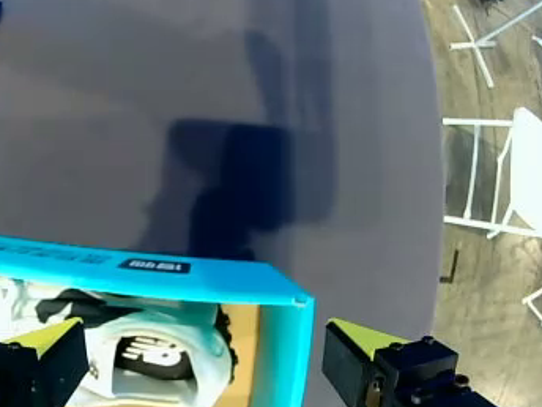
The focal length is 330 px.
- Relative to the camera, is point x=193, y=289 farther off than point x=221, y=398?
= No
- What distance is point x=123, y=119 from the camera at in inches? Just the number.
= 12.7
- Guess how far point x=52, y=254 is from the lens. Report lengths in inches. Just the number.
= 9.3
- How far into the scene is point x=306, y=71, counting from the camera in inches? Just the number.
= 14.4
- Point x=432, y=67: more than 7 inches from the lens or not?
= Yes
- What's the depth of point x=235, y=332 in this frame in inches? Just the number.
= 13.1
